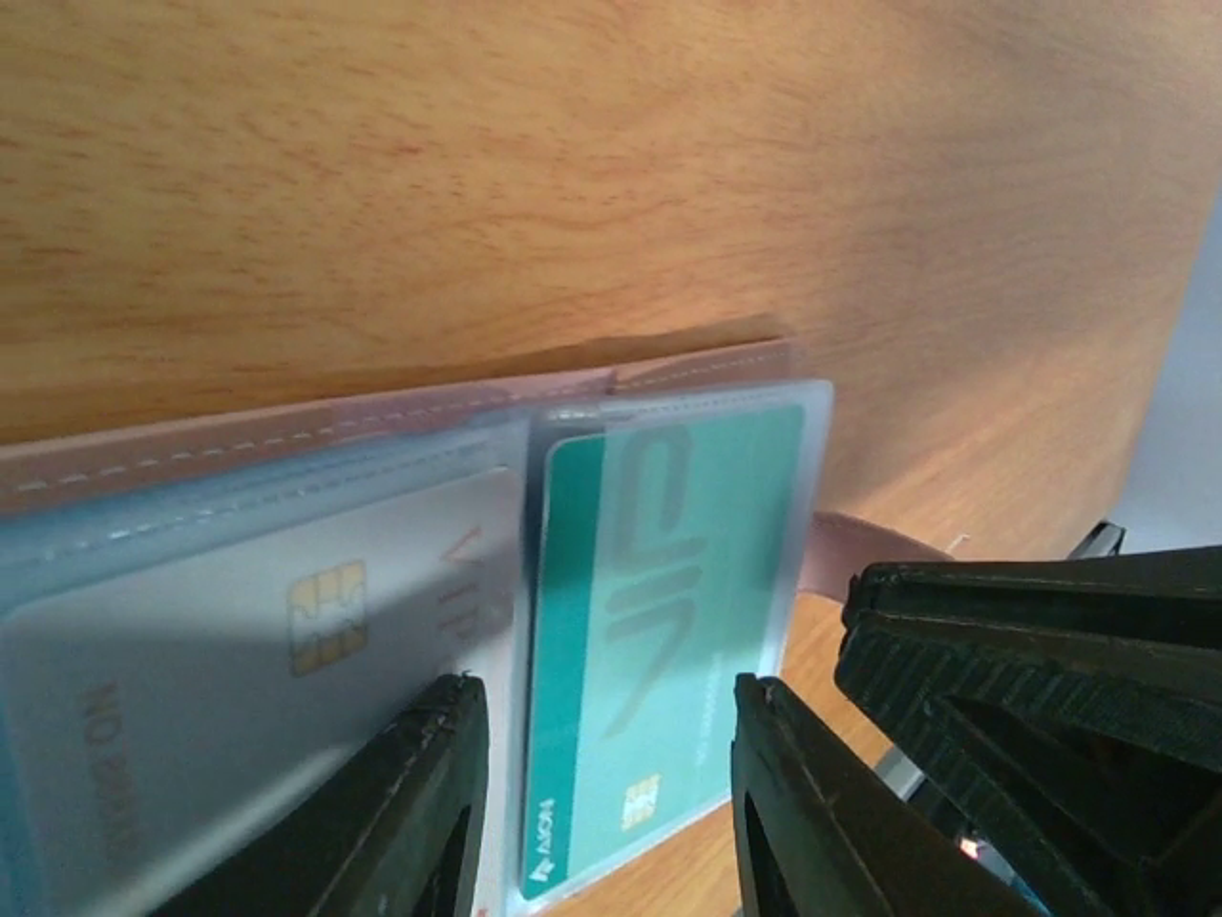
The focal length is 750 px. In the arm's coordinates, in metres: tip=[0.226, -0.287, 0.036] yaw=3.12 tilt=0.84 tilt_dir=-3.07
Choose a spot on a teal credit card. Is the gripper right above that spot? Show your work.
Teal credit card: pixel (669, 577)
Spot straight below the gripper: (522, 660)
Error right in the image ≈ 0.030 m
Error up in the image ≈ 0.003 m
Image right, in the arm's axes = (cos(yaw), sin(yaw)) = (cos(3.12), sin(3.12)) = (-1.000, 0.022)
Image up, in the arm's axes = (-sin(yaw), cos(yaw)) = (-0.022, -1.000)
Move = error right × image right + error up × image up = 0.030 × (-1.000, 0.022) + 0.003 × (-0.022, -1.000) = (-0.030, -0.002) m
Target = tip + move = (0.226, -0.287) + (-0.030, -0.002) = (0.196, -0.289) m
Distance to move = √((-0.030)² + (-0.002)²) = 0.030 m
Lined up (within 0.02 m)? 0.030 ≥ 0.02, so no
